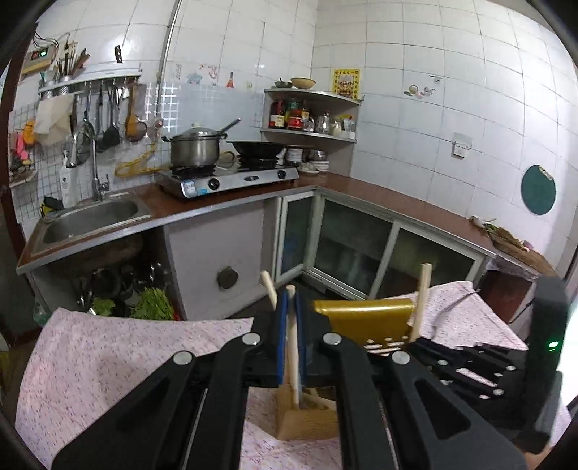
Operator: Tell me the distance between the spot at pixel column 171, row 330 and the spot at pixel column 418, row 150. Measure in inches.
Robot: 67.4 in or so.
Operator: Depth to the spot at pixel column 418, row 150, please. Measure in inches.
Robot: About 52.4 in.
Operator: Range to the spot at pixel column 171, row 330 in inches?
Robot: The camera is 12.3 in from the spot at pixel column 171, row 330.
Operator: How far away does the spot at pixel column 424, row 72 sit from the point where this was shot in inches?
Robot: Estimated at 41.9 in.
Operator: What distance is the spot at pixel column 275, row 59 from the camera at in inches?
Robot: Close to 53.0 in.
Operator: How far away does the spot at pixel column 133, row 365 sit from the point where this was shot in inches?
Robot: It's 9.0 in away.
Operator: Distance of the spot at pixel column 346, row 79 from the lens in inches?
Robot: It's 58.2 in away.
